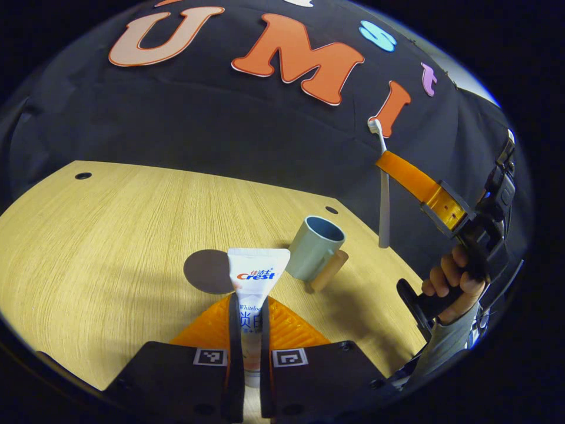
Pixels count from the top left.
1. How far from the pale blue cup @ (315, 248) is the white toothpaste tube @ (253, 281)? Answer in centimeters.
Approximately 23.1 centimeters.
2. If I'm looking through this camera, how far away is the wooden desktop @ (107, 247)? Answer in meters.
Approximately 0.224 meters.
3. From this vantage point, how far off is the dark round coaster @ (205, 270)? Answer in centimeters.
Approximately 28.5 centimeters.
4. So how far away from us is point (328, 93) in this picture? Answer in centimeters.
Approximately 59.9 centimeters.
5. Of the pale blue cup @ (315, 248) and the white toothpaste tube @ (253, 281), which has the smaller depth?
The white toothpaste tube.
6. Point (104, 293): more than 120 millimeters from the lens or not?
Yep.
